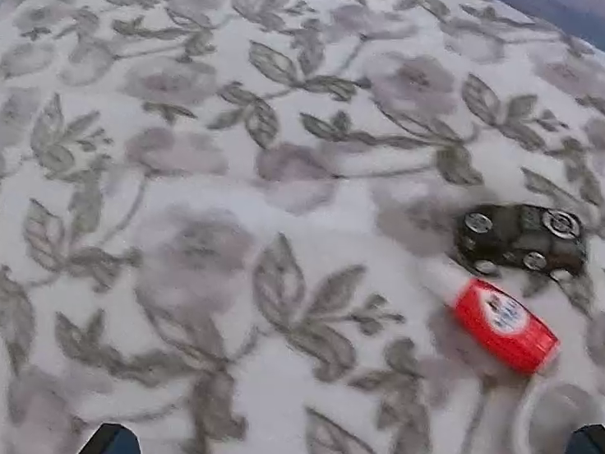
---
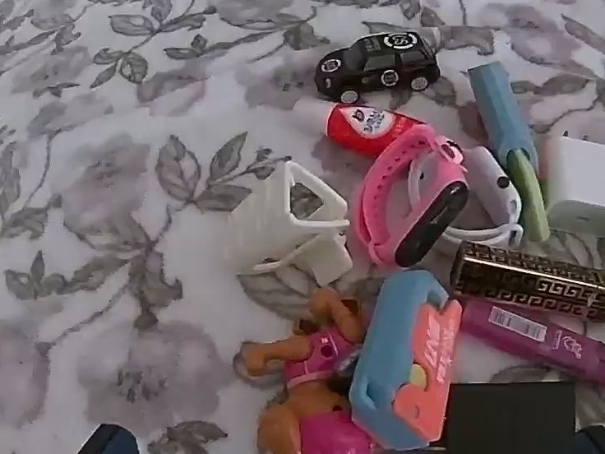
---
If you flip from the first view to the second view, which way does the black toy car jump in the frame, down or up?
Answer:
Up
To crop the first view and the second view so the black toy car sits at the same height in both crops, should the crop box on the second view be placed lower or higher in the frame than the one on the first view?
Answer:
Higher
